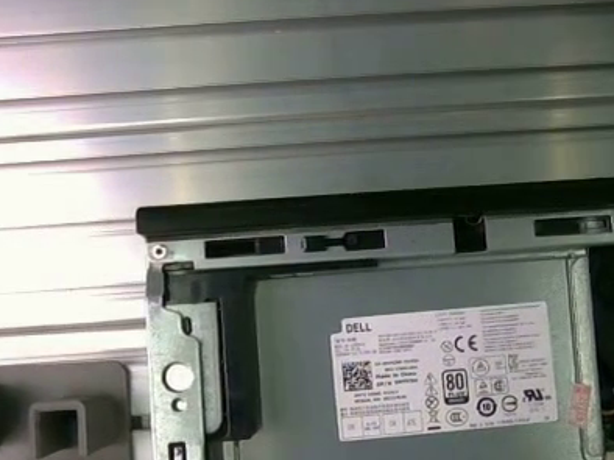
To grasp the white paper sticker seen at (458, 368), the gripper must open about 1.7 inches.
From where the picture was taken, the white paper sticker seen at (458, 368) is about 8.5 inches away.
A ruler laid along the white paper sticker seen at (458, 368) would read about 3.0 inches.
